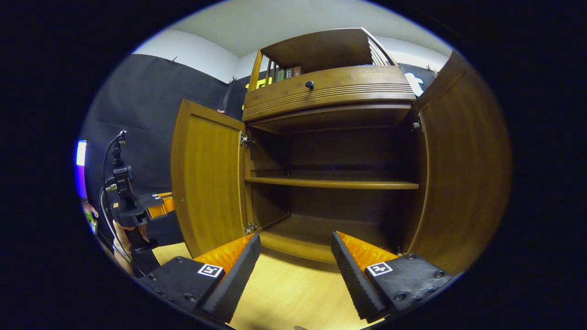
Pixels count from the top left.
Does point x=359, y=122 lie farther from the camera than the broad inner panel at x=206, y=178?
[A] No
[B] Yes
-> [B] Yes
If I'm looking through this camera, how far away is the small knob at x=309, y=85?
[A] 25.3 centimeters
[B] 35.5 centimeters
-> [B] 35.5 centimeters
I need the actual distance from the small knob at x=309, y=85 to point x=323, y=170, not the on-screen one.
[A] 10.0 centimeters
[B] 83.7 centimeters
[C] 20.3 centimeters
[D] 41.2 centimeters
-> [D] 41.2 centimeters
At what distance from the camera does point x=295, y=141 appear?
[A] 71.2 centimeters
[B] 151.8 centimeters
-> [A] 71.2 centimeters
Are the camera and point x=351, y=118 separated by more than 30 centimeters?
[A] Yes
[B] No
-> [A] Yes
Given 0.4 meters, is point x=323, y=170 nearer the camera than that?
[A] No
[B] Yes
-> [A] No
